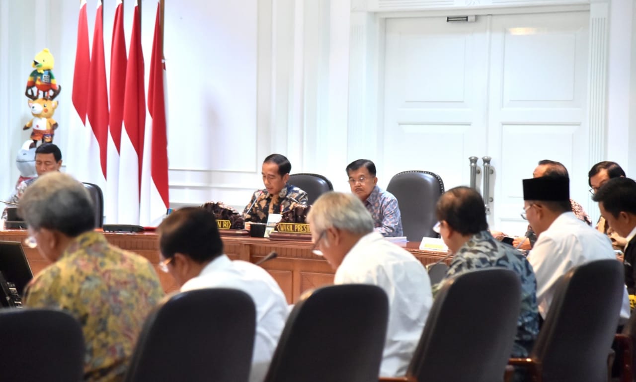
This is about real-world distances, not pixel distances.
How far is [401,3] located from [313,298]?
8305 mm

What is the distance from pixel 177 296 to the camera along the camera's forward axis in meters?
3.18

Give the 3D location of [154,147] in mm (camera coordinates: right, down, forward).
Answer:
(-1173, -311, 11906)

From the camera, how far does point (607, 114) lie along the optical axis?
10.9 metres

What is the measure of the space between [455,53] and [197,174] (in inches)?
89.2

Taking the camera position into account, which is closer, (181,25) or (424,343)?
(424,343)

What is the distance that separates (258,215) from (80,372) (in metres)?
6.74

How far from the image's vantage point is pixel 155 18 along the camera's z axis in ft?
41.7

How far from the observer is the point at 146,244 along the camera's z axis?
8625 millimetres

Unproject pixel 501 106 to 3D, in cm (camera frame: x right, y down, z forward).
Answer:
(128, -59, 1159)

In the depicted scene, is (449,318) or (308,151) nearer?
(449,318)

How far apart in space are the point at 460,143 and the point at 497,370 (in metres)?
7.27

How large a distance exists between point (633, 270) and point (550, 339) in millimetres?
1558

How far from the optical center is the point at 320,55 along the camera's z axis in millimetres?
11922

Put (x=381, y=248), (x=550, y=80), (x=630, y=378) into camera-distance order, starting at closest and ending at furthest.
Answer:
(x=381, y=248) < (x=630, y=378) < (x=550, y=80)

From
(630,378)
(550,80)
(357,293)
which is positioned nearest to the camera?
(357,293)

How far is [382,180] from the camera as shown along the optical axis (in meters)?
12.1

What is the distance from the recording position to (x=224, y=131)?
12.5m

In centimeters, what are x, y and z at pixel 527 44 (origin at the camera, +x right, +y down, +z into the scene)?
(145, -101, 1144)

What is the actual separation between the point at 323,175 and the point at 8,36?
2.89 m

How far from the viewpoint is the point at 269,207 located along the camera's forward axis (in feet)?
32.0

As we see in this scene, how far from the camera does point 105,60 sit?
1237 cm
